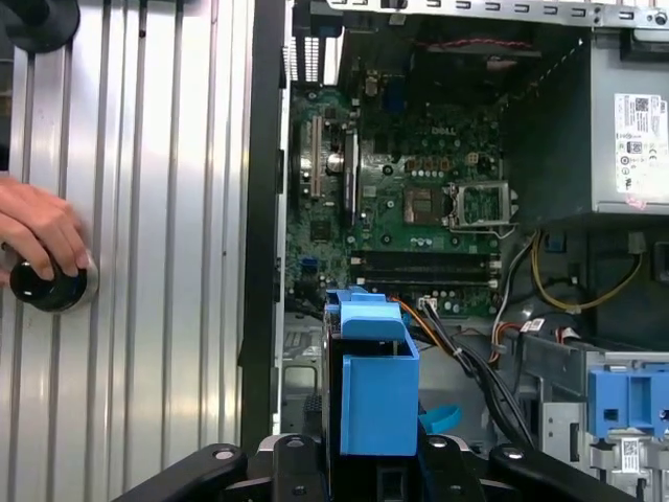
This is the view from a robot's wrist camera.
how far away is point (271, 31) from the camera in this shot
Tell me briefly. -> Somewhere near 29.1 cm.
Which object lies further away from the lens, point (337, 358) or the round black knob near (46, 284)? Answer in a sentence. -> My answer is the round black knob near (46, 284).
What's the range from the camera to point (363, 208)? Tell me briefly. -> Close to 44.8 cm.
What's the camera's distance to point (182, 166)? Tell me briefly. -> Maybe 46.0 cm.
Tell me how far into the scene point (549, 351) sits, measured from the camera. Tell me briefly. -> Around 35.5 cm.
What distance separates the round black knob near (46, 284) from point (549, 351)? Answer in a sentence. -> It comes to 46.8 cm.
